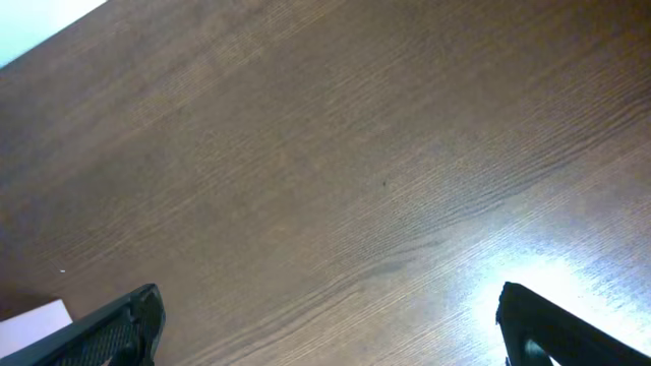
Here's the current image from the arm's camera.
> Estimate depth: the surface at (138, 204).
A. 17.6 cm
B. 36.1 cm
B
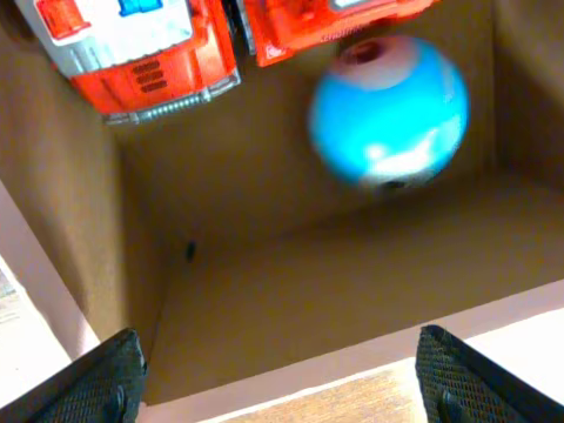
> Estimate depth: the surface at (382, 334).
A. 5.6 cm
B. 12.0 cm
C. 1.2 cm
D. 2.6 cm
B
